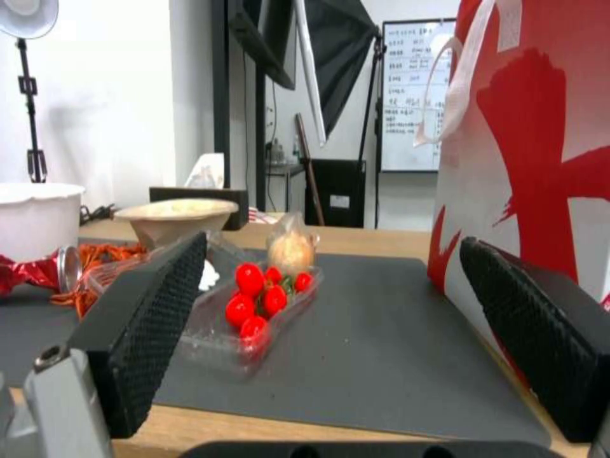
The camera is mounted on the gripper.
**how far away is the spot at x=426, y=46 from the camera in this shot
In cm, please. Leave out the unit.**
231.3

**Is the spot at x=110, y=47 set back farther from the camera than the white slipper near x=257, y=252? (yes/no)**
no white slipper in this image

